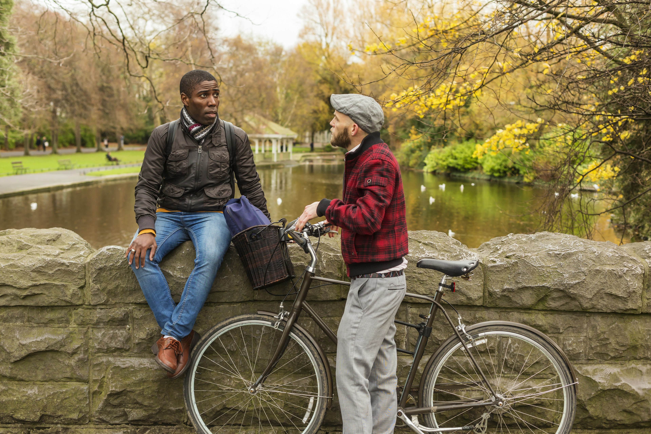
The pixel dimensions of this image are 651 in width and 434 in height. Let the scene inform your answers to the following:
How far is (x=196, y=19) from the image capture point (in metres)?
8.09

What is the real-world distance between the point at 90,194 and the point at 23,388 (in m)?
21.9

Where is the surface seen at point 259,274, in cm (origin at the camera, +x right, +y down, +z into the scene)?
(-33, 29, 278)

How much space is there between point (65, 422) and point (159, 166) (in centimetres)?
158

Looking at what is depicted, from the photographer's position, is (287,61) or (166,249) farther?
(287,61)

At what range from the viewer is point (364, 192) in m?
2.44

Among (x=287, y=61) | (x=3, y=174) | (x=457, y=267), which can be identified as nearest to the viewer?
(x=457, y=267)

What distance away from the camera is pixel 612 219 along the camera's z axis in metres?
12.1

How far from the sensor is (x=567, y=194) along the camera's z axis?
267 inches

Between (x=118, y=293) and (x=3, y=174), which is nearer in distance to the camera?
(x=118, y=293)

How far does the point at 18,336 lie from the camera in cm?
308

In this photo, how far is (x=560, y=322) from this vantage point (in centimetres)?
310

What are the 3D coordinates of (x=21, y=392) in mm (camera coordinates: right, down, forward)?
(-1743, 1003, 3115)

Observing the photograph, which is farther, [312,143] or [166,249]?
[312,143]

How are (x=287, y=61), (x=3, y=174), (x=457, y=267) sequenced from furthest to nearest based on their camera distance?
(x=287, y=61), (x=3, y=174), (x=457, y=267)

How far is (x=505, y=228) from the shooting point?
42.8 ft

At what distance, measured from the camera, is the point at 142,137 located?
70.1 meters

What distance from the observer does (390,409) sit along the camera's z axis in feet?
8.89

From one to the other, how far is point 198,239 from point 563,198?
5458 millimetres

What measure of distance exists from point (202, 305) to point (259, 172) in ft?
111

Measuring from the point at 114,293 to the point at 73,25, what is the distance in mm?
8006

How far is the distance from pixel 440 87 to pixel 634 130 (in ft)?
10.6

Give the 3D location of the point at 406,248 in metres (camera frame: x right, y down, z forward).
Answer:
(0.39, 0.15, 2.59)
